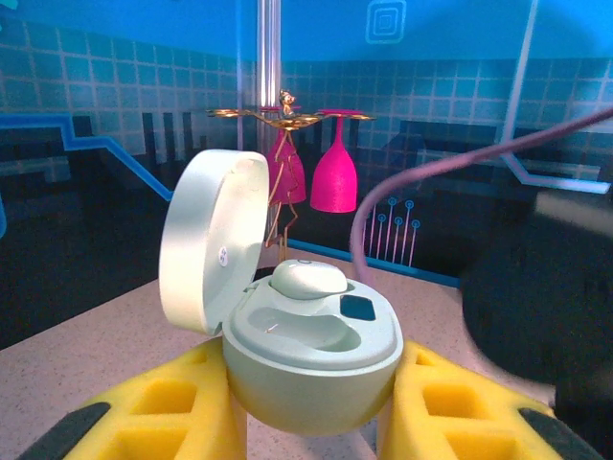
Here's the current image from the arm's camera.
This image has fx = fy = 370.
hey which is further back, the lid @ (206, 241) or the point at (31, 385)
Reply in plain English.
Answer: The point at (31, 385), I'd say.
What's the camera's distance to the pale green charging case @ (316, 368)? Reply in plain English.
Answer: I'd estimate 65 millimetres.
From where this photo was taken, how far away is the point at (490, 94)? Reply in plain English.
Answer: Depth: 649 millimetres.
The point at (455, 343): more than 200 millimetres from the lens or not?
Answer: yep
